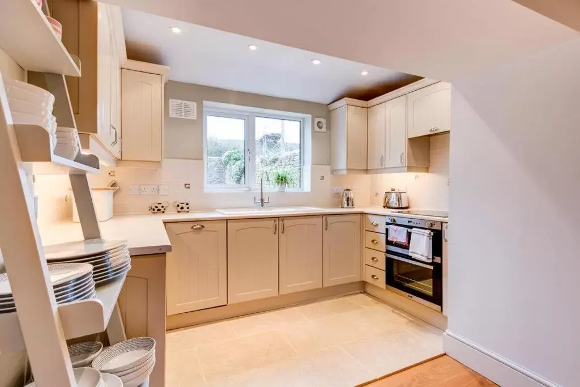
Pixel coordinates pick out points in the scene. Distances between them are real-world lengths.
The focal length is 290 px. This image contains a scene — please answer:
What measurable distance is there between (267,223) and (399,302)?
151 centimetres

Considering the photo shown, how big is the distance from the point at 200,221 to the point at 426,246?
193 centimetres

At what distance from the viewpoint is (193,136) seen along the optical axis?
3008 millimetres

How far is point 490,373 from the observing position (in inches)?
67.9

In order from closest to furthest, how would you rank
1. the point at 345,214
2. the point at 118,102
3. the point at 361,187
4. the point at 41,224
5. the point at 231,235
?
the point at 41,224 < the point at 118,102 < the point at 231,235 < the point at 345,214 < the point at 361,187

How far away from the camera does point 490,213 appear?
5.73ft

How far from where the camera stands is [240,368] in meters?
1.89

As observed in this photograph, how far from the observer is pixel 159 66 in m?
2.43

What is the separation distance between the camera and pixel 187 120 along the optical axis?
9.77ft

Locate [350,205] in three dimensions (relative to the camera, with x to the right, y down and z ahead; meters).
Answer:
(0.77, 0.15, 3.63)

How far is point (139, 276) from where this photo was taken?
123 cm

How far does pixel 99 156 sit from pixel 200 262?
1.18 m

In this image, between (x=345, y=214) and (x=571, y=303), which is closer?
(x=571, y=303)

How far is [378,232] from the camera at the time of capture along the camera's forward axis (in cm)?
298

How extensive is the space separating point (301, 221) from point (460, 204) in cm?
142

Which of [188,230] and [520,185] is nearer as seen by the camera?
[520,185]

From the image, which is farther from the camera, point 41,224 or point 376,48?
point 41,224

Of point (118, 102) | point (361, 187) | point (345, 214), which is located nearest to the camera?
point (118, 102)

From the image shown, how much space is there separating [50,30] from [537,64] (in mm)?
2105

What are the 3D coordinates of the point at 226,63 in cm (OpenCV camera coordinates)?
(-57, -117, 257)

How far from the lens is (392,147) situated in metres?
3.16

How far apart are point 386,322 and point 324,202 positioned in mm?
1615

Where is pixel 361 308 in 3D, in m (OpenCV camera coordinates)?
(0.70, 1.13, 2.81)
